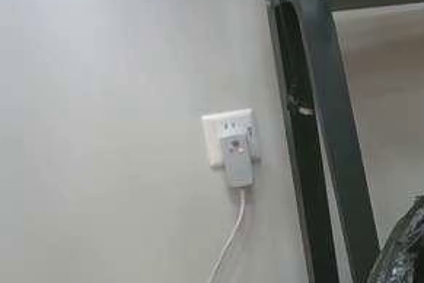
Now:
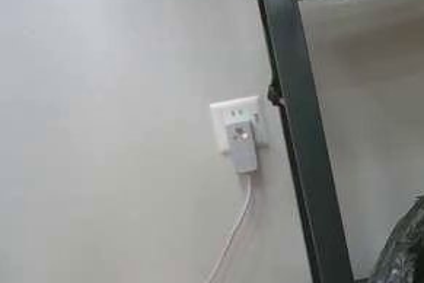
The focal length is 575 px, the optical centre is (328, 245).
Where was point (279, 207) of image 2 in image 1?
[269, 223]
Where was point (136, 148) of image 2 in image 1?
[122, 160]
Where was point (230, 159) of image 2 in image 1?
[222, 174]
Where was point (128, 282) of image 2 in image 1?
out of view
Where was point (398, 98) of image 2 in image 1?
[385, 115]
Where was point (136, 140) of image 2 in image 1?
[122, 153]
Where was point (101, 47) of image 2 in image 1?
[88, 52]
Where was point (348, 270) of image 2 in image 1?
hidden
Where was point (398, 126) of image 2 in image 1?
[385, 142]
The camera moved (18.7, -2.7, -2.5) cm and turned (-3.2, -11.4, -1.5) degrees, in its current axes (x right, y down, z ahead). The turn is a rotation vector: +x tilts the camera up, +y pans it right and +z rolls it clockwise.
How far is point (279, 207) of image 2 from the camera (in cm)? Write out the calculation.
Same point in image 1: (269, 223)
Lens distortion: small
With the camera's turn undone = (269, 223) rotated by (3.2, 11.4, 1.5) degrees = (385, 191)
Parallax in x = 385 − 279 = 106 px
Pixels from centre = 385 − 328 = 57 px
Depth = (focal length × move right − pixels from centre × move ahead) / parallax = (575 × 18.7 − 57 × (-2.5)) / 106 = (10752.5 − (-142.5)) / 106 = 10895 / 106 = 102.8 cm
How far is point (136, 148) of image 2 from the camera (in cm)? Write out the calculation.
Same point in image 1: (122, 160)
Lens distortion: small
With the camera's turn undone = (122, 160) rotated by (3.2, 11.4, 1.5) degrees = (245, 128)
Parallax in x = 245 − 136 = 109 px
Pixels from centre = 245 − 328 = -83 px
Depth = (focal length × move right − pixels from centre × move ahead) / parallax = (575 × 18.7 − (-83) × (-2.5)) / 109 = (10752.5 − 207.5) / 109 = 10545 / 109 = 96.7 cm
